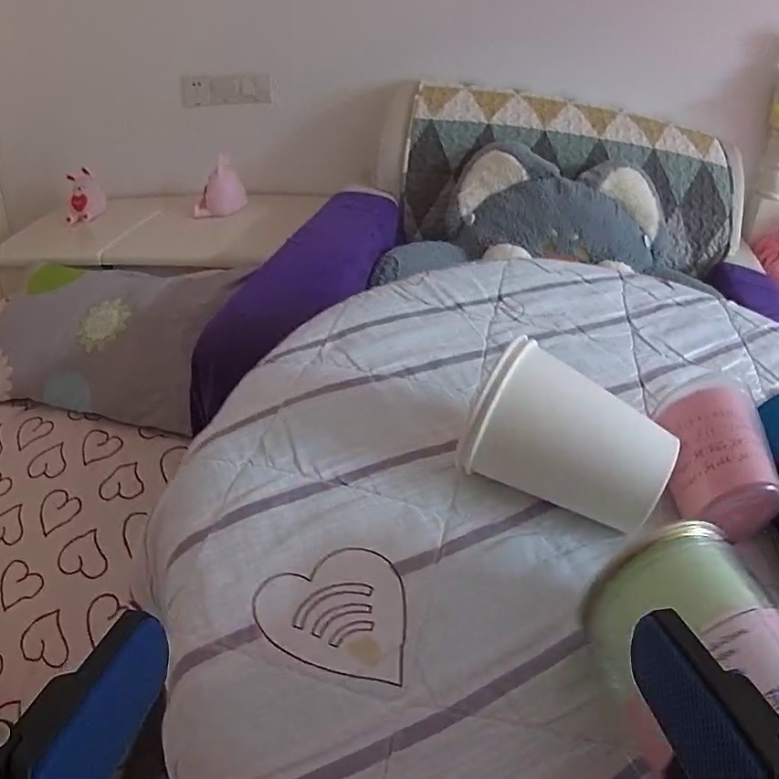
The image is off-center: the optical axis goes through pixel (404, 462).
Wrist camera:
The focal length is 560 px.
Question: How is the heart motif positioned relative to the camera? Give its x, y, z in m, where the axes are x right, y down, z forward.
Answer: -0.025, 0.069, 0.226

